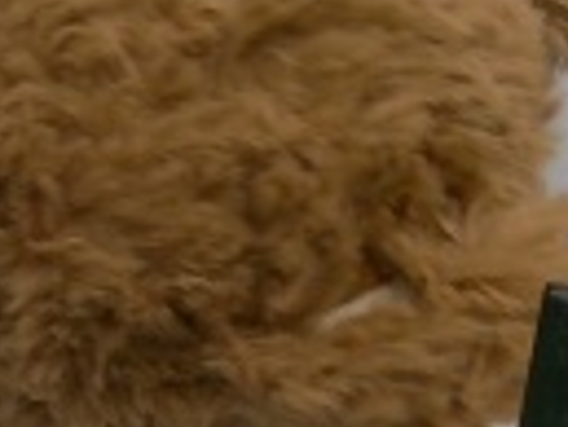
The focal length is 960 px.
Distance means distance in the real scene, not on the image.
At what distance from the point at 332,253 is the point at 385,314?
13 mm

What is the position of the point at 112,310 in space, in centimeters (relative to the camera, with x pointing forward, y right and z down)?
(15.2, -2.8, 1.6)

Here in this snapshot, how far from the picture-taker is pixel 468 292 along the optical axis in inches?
6.00

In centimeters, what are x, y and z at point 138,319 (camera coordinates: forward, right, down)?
(15.2, -2.3, 1.7)

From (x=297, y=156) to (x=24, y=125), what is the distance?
0.04m

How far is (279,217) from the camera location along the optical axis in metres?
0.15

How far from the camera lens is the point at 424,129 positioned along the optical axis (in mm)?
158

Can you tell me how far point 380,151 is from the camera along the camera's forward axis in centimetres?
15.7

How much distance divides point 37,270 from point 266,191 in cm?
3.8

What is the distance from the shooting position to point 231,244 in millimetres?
152

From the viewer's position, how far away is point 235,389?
0.16 meters

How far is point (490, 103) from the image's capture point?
162mm

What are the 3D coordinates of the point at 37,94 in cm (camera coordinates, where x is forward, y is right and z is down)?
(14.9, -3.9, -1.9)

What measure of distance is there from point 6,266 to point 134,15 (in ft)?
0.15

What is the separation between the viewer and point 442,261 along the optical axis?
15.5cm

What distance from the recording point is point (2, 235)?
0.15 meters

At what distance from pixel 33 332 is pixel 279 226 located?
0.04m

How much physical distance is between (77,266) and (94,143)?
0.02 meters
